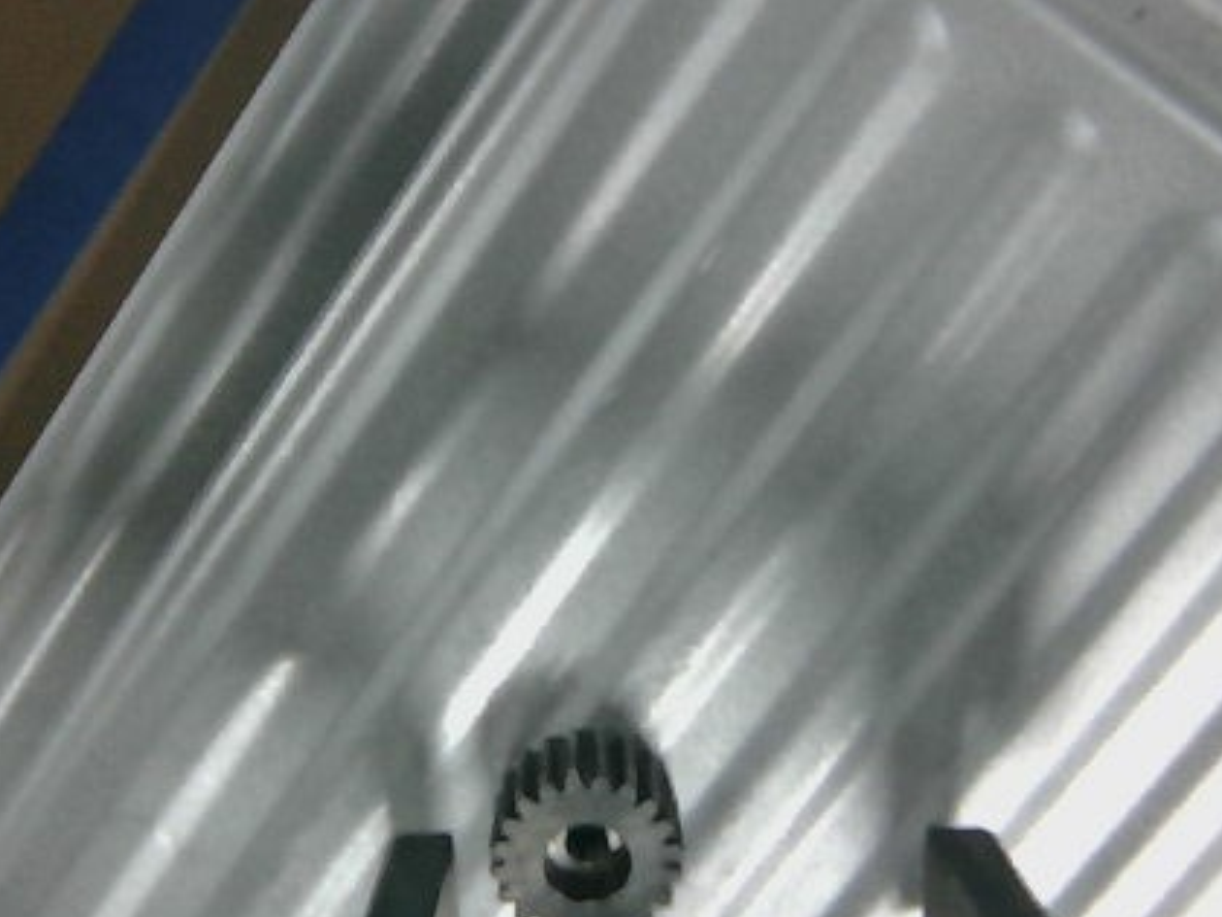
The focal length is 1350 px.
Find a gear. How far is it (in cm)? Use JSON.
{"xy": [586, 831], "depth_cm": 15.1}
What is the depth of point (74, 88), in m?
0.149
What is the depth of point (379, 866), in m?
0.159
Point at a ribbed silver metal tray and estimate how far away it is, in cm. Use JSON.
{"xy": [836, 272], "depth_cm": 14.5}
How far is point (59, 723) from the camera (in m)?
0.159
